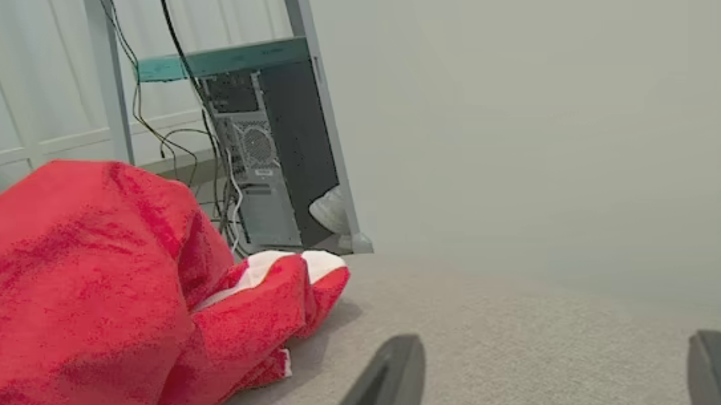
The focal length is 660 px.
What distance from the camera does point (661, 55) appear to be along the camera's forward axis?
597 mm

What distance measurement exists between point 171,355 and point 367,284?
20.5 centimetres

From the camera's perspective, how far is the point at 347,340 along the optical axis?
1.320 feet

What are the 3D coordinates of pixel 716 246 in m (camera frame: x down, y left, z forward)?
(0.037, -0.344, 0.586)

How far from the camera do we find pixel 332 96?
1011mm

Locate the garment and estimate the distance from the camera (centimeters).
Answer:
[28,336], 28.5 centimeters

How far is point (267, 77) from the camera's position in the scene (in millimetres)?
1574

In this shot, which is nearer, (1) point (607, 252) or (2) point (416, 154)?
(1) point (607, 252)

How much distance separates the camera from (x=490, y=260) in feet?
2.757

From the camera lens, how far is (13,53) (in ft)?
7.448

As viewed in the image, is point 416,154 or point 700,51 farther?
point 416,154

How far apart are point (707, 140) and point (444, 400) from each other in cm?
41.6

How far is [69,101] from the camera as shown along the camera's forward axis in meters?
2.364

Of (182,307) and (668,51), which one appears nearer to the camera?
(182,307)

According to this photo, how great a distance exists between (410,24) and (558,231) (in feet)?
1.029

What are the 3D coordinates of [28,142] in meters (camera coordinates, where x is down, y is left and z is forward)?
(-0.159, 0.937, 2.280)

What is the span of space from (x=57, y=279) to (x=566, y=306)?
27.2 centimetres

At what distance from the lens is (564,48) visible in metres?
0.682
